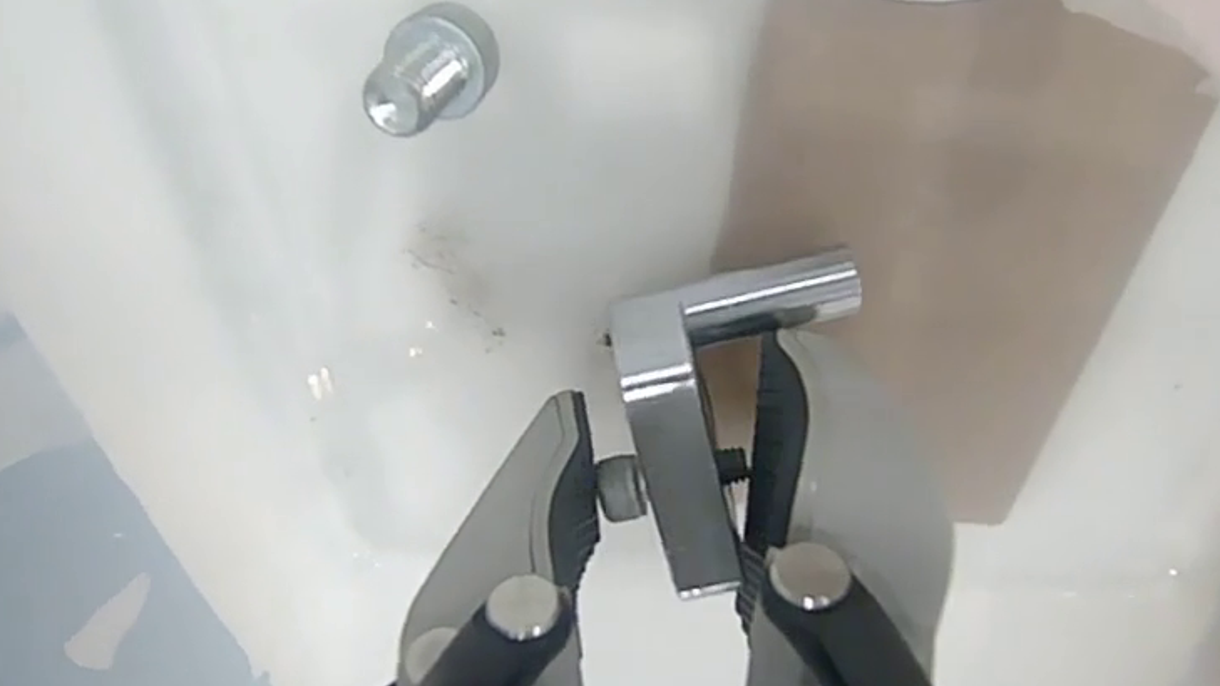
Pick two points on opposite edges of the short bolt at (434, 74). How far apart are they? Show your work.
Actual span ≈ 1.3 cm
Edge pixels: (383, 49), (482, 98)
Apparent span = √((482 - 383)² + (98 - 49)²) = 110 px
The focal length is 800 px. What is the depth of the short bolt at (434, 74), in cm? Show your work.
Distance = focal length × actual span / apparent span = 800 × 1.3 / 110 = 9.5 cm
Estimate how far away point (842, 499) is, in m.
0.099
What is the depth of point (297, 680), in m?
0.191
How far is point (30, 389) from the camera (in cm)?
13.1
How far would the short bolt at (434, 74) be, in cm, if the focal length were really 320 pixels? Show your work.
Distance = focal length × actual span / apparent span = 320 × 1.3 / 110 = 3.8 cm
